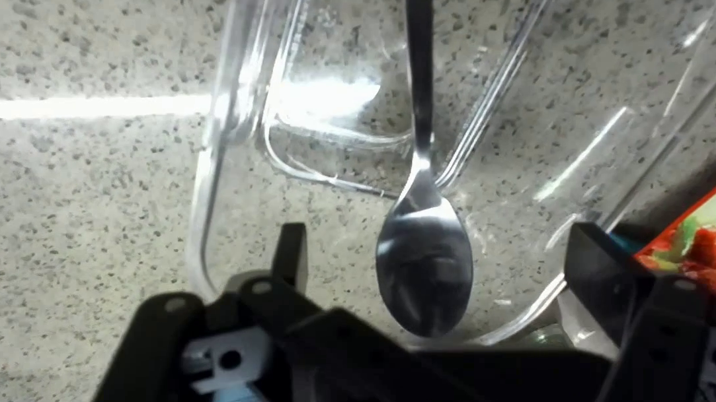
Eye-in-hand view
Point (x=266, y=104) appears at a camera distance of 210 mm.
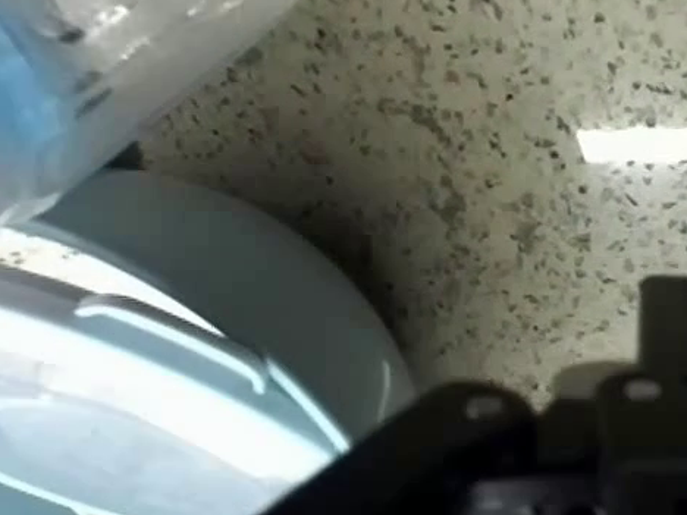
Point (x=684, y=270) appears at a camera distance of 313 mm.
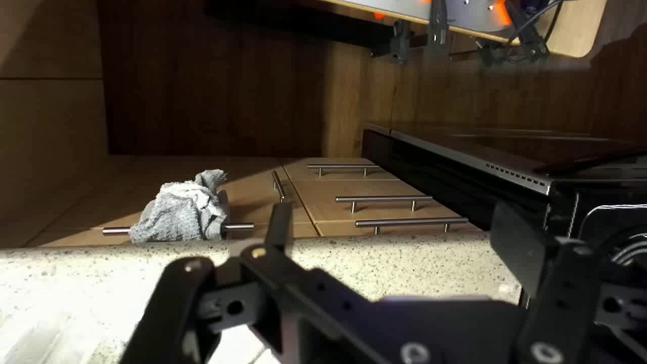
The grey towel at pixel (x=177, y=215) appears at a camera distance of 521 mm.
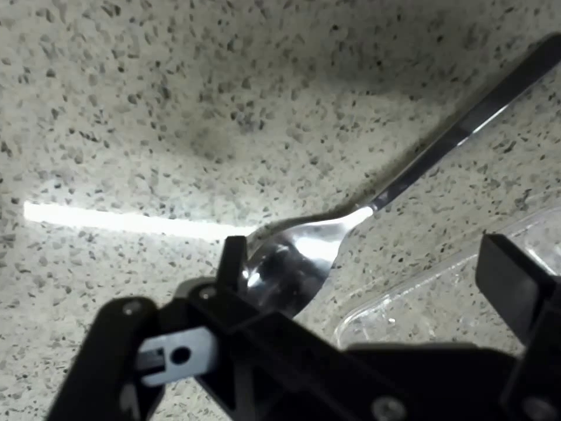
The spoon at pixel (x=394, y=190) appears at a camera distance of 195 mm.
